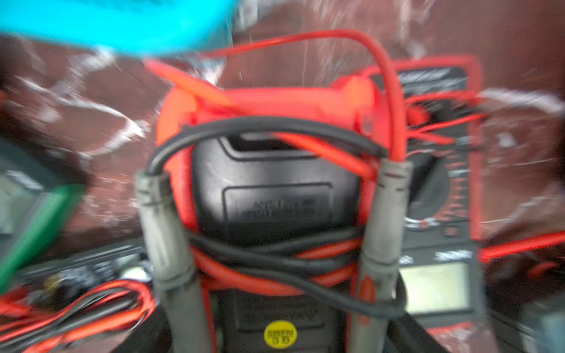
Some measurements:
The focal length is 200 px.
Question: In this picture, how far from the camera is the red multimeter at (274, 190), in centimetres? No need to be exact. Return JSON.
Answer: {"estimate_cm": 7}

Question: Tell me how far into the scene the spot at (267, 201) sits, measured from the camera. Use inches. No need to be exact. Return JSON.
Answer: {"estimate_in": 3}

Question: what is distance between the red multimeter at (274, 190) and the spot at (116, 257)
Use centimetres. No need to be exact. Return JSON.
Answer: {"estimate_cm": 15}

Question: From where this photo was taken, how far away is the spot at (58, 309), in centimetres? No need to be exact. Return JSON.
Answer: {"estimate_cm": 15}

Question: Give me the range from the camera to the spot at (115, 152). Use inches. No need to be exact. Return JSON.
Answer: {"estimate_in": 7}

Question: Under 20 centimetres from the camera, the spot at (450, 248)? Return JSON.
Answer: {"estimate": true}

